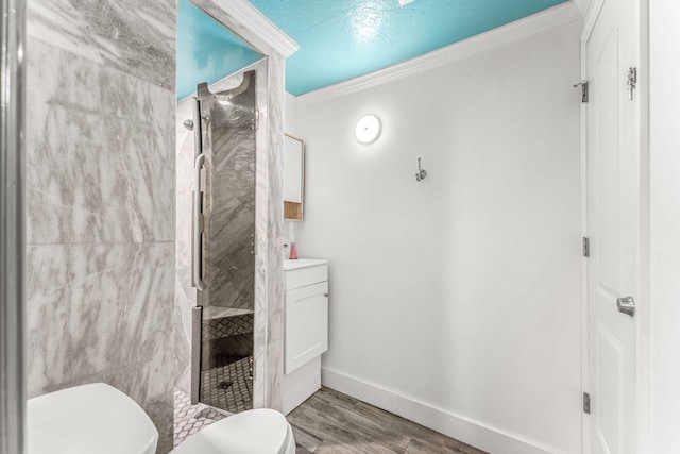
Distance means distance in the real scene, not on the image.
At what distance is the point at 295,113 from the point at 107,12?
5.50 feet

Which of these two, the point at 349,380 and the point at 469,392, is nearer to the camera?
the point at 469,392

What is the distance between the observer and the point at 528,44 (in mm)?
1591

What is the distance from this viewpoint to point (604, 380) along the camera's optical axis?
47.1 inches

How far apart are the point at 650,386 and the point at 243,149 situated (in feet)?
6.14

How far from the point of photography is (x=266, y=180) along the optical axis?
5.27 ft

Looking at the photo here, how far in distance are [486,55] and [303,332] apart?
2067 mm

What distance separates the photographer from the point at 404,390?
1967mm

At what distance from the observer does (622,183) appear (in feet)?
3.37

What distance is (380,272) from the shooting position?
2102 millimetres

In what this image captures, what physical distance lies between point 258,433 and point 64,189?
3.34ft

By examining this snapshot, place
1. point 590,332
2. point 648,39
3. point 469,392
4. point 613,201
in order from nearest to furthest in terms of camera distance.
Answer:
1. point 648,39
2. point 613,201
3. point 590,332
4. point 469,392

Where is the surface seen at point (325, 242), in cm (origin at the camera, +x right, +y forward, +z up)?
(-12, 237, -13)

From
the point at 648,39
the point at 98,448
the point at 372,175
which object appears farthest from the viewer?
the point at 372,175

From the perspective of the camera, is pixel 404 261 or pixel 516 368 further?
pixel 404 261

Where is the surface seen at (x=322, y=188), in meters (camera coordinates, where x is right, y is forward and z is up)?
(-0.14, 2.39, 0.31)

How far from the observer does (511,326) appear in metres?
1.62

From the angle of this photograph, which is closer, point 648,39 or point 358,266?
point 648,39

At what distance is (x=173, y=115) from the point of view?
1104 millimetres

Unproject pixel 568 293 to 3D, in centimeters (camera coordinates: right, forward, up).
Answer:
(115, 148, -34)

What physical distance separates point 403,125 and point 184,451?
200cm

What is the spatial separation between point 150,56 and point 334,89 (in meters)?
1.49

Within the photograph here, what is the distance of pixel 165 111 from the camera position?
3.51 ft
